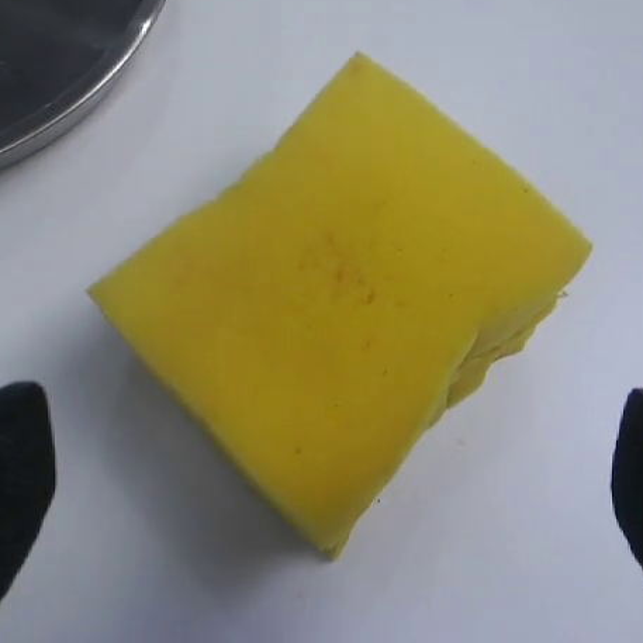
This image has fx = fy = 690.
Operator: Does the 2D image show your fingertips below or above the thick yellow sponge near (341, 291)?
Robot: below
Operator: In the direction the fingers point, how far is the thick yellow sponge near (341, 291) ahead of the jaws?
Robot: 7.9 centimeters
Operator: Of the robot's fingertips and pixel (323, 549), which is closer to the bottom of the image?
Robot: pixel (323, 549)
